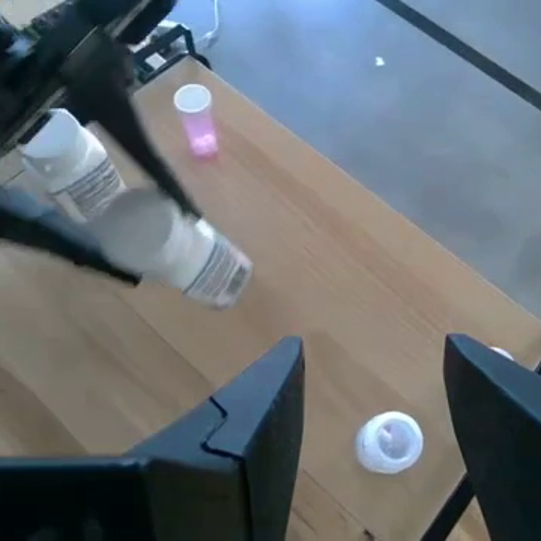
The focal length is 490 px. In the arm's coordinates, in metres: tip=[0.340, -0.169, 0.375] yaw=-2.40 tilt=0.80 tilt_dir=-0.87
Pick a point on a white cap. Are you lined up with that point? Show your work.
White cap: pixel (388, 441)
Going straight down, the gripper lands at: (334, 453)
Gap right in the picture ~ 0.026 m
Gap up in the picture ~ 0.000 m
Picture right, in the arm's axes = (cos(yaw), sin(yaw)) = (cos(-2.40), sin(-2.40)) = (-0.737, -0.675)
Picture up, in the arm's axes = (-sin(yaw), cos(yaw)) = (0.675, -0.737)
Move = gap right * picture right + gap up * picture up = 0.026 * (-0.737, -0.675) + 0.000 * (0.675, -0.737) = (-0.019, -0.018) m
Target = tip + move = (0.340, -0.169) + (-0.019, -0.018) = (0.321, -0.187) m
Length of the move = sqrt((-0.019)**2 + (-0.018)**2) = 0.026 m
Lined up (within 0.02 m)? 0.026 >= 0.02, so no
